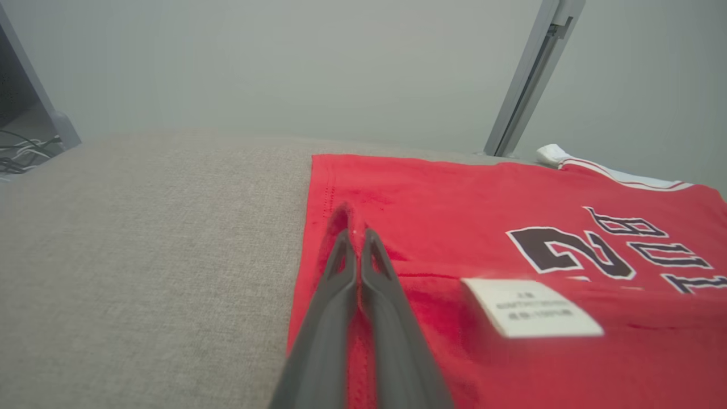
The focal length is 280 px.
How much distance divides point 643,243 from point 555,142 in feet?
1.50

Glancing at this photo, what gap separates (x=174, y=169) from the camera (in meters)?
0.24

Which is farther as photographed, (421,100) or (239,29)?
(421,100)

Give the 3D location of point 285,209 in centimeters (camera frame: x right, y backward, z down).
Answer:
(-5.5, -20.4, 0.9)

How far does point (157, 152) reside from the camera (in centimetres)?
26.4

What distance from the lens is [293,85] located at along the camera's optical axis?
0.49 metres

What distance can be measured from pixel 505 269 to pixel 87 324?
0.22m

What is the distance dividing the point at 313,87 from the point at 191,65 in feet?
0.66

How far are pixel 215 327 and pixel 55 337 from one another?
74 mm

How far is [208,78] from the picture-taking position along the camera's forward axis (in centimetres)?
47.2

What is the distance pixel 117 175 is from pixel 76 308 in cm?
13.4

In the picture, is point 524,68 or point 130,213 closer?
point 130,213

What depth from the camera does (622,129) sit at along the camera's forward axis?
549mm

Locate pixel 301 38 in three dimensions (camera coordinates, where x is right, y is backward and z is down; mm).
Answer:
(-97, -449, -257)

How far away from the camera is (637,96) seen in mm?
511

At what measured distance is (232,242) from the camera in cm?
17.6

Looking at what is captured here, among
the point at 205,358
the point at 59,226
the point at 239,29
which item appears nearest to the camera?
the point at 205,358

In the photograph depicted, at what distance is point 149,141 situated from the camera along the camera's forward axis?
283 mm

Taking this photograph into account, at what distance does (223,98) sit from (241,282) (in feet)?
1.47

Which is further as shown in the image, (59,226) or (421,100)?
(421,100)

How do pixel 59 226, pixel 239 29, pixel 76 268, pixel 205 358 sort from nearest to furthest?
pixel 205 358 → pixel 76 268 → pixel 59 226 → pixel 239 29

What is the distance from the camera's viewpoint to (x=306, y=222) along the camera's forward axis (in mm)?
187

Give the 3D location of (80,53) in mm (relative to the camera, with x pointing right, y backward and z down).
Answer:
(-446, -420, -231)
